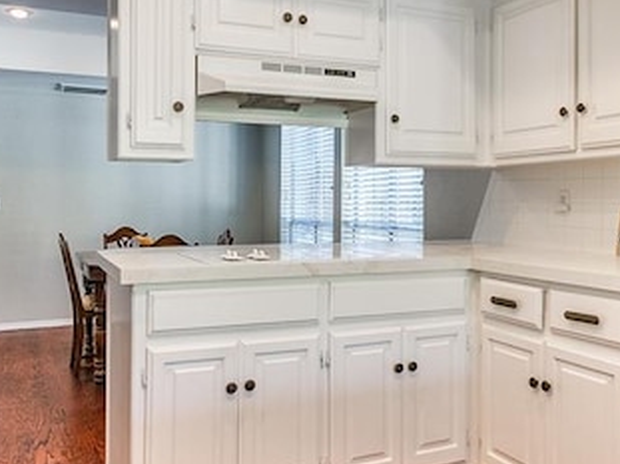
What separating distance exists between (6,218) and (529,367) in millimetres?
5465

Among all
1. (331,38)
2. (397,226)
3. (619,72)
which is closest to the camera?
(619,72)

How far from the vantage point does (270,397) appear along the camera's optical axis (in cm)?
249

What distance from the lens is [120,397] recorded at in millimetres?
2587

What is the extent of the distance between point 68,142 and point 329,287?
4910 millimetres

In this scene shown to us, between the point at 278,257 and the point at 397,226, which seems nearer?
the point at 278,257

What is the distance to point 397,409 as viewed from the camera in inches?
106

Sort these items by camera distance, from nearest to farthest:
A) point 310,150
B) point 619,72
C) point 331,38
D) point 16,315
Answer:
point 619,72
point 331,38
point 310,150
point 16,315

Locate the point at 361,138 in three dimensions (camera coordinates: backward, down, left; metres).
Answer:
(-3.22, -0.43, -0.25)

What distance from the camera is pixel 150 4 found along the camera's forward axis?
104 inches

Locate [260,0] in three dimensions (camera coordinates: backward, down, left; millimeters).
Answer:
(-2787, -917, 190)

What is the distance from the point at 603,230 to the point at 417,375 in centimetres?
100

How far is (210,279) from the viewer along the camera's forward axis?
2.38m

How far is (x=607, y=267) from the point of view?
2.25m

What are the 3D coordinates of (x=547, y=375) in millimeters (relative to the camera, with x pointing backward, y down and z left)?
(-2384, 502, -832)

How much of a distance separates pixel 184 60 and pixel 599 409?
6.30ft

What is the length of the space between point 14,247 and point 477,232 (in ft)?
15.2

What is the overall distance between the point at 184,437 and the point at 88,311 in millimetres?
2860

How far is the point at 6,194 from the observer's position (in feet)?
21.7

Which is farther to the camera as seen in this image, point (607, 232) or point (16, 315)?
point (16, 315)

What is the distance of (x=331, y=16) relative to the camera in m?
2.91

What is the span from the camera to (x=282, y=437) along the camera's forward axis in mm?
2514

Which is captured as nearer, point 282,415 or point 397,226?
point 282,415
